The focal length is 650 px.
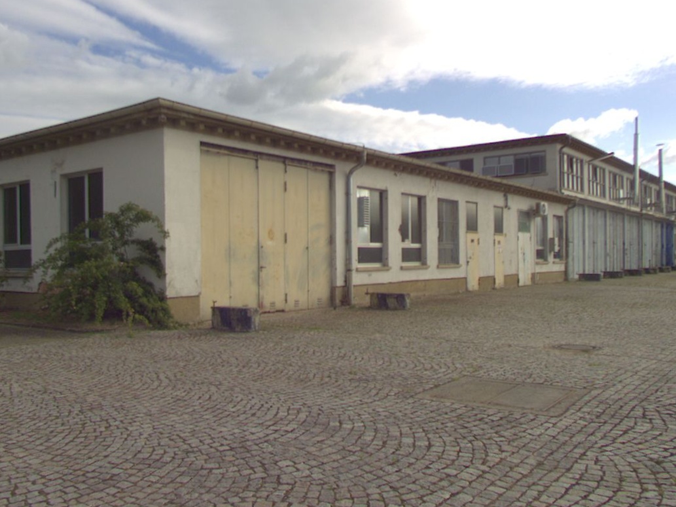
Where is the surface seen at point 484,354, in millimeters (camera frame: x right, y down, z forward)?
(2074, 1397, 9464)

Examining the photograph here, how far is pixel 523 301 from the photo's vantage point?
20658 mm

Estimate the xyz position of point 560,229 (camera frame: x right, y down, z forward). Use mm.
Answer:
(11165, -1183, 33816)

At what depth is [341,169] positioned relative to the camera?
1758 centimetres

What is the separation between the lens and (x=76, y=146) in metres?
14.1

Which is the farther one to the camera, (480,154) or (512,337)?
(480,154)

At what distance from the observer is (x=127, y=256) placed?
1312 cm

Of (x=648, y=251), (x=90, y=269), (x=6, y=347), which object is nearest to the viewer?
(x=6, y=347)

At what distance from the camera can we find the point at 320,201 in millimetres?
17053

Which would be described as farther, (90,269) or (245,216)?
(245,216)

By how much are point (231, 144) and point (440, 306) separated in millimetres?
7493

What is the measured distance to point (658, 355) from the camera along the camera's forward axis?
9790 mm

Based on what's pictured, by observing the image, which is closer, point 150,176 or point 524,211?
point 150,176

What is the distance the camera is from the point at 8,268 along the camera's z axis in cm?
1647

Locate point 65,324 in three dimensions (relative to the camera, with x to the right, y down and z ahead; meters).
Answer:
(-5.31, 1.35, 12.40)

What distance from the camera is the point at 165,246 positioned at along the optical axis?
12532 millimetres

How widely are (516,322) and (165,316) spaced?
23.9 ft

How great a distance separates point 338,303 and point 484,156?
70.9ft

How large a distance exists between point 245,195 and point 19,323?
5419 mm

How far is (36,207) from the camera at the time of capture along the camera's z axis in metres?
15.1

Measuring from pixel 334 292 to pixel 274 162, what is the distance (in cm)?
386

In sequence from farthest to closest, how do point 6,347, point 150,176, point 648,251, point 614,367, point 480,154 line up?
point 648,251 → point 480,154 → point 150,176 → point 6,347 → point 614,367

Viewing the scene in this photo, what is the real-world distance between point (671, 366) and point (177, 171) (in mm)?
9018
